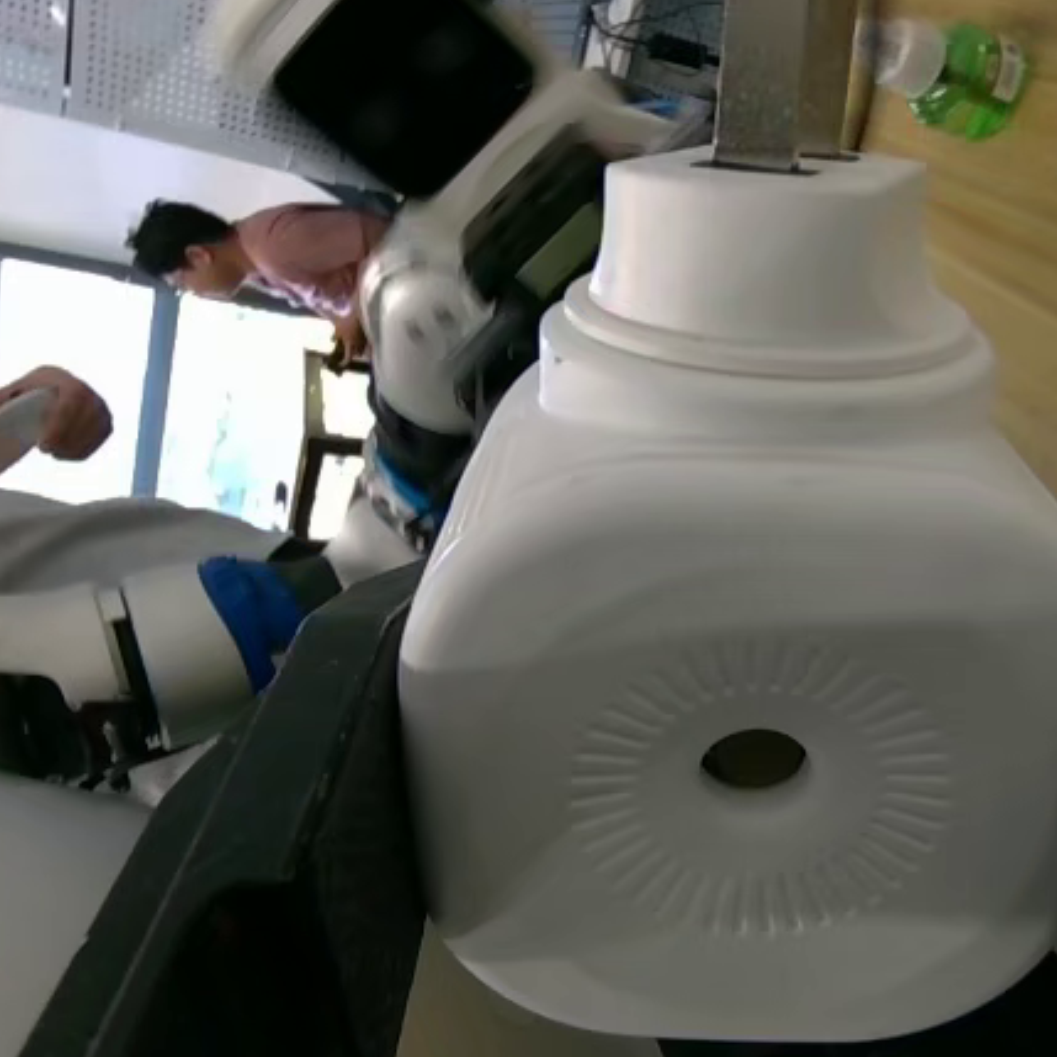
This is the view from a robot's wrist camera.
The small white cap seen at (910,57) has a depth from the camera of 38.4 cm.
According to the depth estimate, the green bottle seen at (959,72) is 39.1 cm from the camera.
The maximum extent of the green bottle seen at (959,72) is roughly 6.3 cm.
